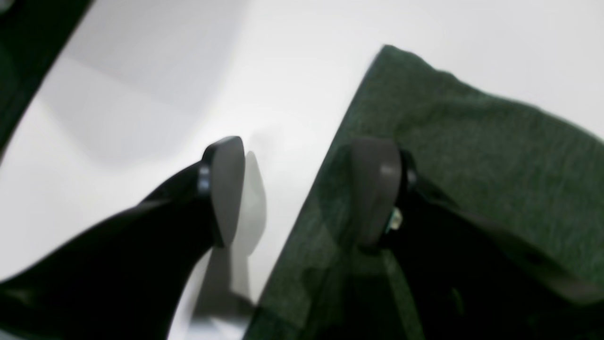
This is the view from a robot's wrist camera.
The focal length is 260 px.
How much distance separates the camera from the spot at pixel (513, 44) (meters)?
0.135 meters

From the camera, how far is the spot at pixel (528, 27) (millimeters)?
137 millimeters

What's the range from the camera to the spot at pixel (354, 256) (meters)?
0.099 meters

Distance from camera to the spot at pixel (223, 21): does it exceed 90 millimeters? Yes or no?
Yes

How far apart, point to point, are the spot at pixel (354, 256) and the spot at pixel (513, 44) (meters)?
0.140 meters

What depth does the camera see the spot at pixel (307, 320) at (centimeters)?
9.5 centimeters

